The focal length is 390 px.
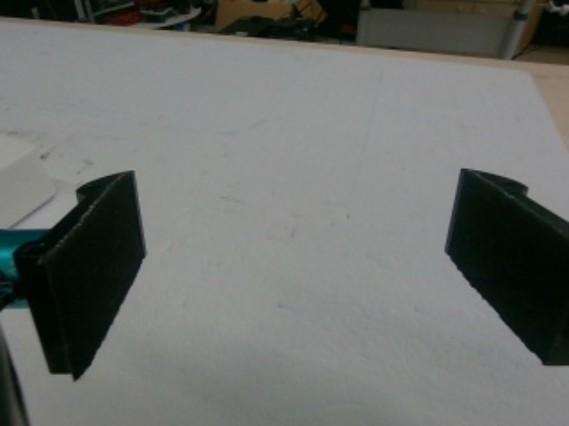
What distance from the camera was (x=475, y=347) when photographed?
5.58 inches

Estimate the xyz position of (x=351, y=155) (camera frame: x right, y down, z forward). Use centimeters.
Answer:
(4.1, -3.6, 24.2)

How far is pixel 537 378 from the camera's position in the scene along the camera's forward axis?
0.437ft

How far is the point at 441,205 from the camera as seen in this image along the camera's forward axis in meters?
0.205

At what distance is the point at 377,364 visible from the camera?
0.135 m

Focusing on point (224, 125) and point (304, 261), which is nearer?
point (304, 261)

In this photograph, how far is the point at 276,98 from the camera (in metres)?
0.306

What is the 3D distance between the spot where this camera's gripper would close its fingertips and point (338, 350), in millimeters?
53

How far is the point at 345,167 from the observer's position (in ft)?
0.758

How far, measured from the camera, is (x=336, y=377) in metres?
0.131

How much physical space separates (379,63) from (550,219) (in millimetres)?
331

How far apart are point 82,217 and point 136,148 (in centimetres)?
18.4

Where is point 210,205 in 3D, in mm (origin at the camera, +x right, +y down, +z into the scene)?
(-39, -4, 201)

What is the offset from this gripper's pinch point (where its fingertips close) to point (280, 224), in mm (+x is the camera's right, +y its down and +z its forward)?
(-5, -1, 78)

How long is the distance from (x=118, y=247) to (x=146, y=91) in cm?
26.3

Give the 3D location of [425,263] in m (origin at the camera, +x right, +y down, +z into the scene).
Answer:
(0.062, 0.022, 0.173)

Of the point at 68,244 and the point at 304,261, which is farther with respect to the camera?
the point at 304,261

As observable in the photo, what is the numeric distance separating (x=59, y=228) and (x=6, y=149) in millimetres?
150

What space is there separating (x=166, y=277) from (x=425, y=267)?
0.368 ft

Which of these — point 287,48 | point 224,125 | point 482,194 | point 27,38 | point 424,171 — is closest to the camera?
point 482,194

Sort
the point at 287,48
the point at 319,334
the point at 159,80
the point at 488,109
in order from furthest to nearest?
the point at 287,48 → the point at 159,80 → the point at 488,109 → the point at 319,334

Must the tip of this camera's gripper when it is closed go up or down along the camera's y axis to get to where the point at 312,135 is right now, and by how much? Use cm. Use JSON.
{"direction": "up", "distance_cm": 5.8}

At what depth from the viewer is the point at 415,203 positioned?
20.5cm

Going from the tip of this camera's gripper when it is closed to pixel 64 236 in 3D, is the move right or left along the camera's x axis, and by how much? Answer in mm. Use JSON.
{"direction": "left", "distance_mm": 43}

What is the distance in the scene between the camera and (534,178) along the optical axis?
226mm

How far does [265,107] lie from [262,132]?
0.039m
